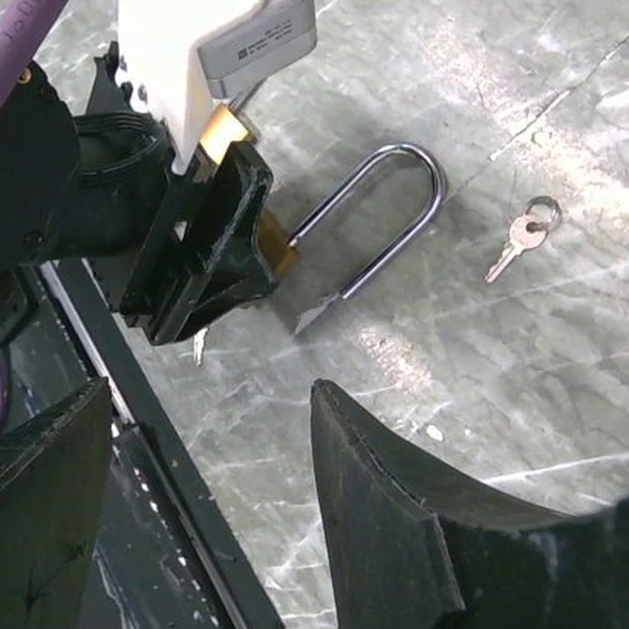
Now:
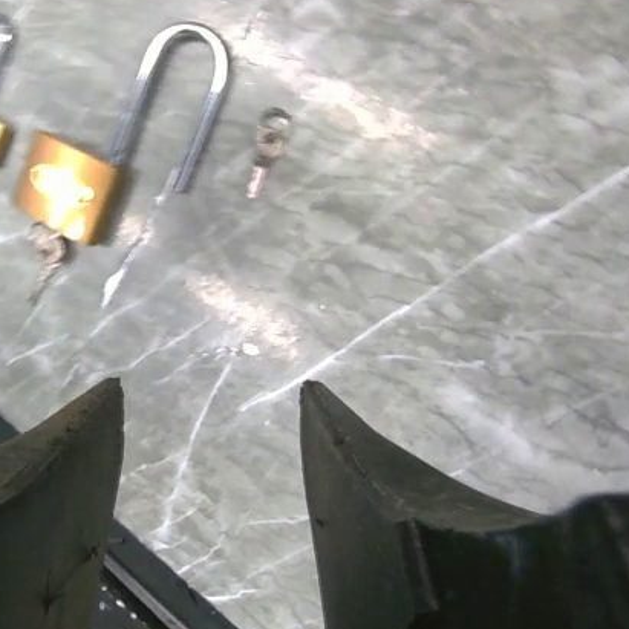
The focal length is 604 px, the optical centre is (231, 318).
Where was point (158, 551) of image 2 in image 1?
[268, 588]
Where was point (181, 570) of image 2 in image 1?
[285, 615]
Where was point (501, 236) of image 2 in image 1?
out of view
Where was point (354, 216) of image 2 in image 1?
[601, 337]
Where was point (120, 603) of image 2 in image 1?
[214, 620]
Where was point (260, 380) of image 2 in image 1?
hidden
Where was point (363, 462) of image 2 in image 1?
on the gripper
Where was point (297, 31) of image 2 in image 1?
[602, 123]
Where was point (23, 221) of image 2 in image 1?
hidden
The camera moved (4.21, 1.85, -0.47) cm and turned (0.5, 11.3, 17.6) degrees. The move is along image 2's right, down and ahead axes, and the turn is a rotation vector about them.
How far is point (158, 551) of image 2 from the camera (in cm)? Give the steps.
Match in image 1: (268, 588)
Lens distortion: small
Corrected for the turn = (268, 588) rotated by (-0.5, -11.3, -17.6) degrees = (231, 587)
Parallax in x = 231 - 158 = 73 px
Pixels from centre = 231 - 231 = 0 px
Depth = (focal length * move right - pixels from centre * move ahead) / parallax = (604 * 4.21 - 0 * (-0.47)) / 73 = (2542.84 - 0) / 73 = 2542.84 / 73 = 34.8 cm
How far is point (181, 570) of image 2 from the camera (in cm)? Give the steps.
Match in image 1: (285, 615)
Lens distortion: small
Corrected for the turn = (285, 615) rotated by (-0.5, -11.3, -17.6) degrees = (255, 606)
Parallax in x = 255 - 181 = 74 px
Pixels from centre = 255 - 231 = 24 px
Depth = (focal length * move right - pixels from centre * move ahead) / parallax = (604 * 4.21 - 24 * (-0.47)) / 74 = (2542.84 - (-11.28)) / 74 = 2554.12 / 74 = 34.5 cm
